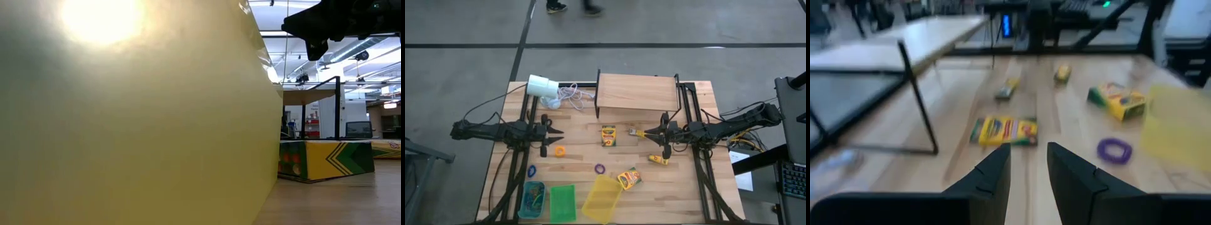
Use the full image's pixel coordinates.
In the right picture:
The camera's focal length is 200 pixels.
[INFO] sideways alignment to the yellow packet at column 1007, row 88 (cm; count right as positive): -2.2
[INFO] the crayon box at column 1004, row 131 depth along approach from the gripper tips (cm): 22.7
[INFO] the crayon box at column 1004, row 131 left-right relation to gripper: left
